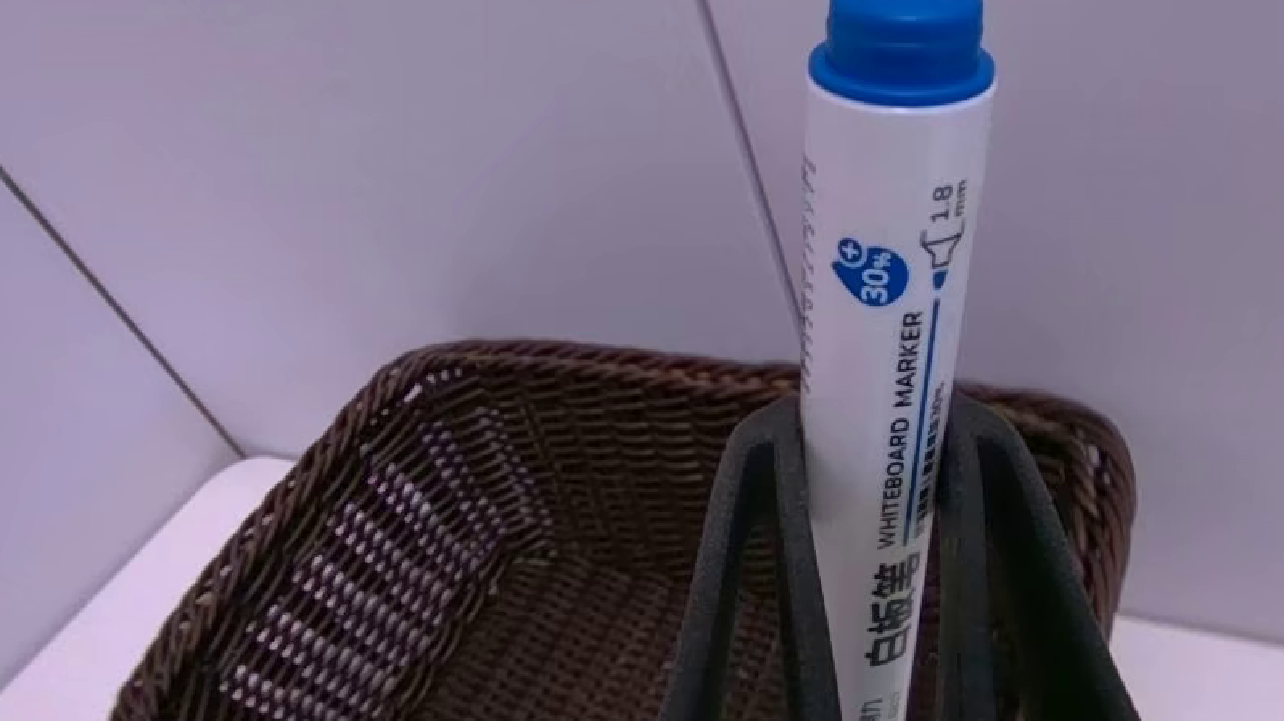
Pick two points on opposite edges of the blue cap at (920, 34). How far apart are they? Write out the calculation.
Actual span ≈ 1.3 cm
Edge pixels: (827, 34), (980, 34)
Apparent span = 980 - 827 = 153 px
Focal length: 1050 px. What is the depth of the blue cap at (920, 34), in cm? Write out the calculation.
Depth = focal length · actual span / apparent span = 1050 · 1.3 / 153 = 8.9 cm
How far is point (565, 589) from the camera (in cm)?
45.1
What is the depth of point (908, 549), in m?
0.127
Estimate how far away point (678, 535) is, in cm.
42.3
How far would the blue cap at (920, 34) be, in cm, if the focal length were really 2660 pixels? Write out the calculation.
Depth = focal length · actual span / apparent span = 2660 · 1.3 / 153 = 22.6 cm
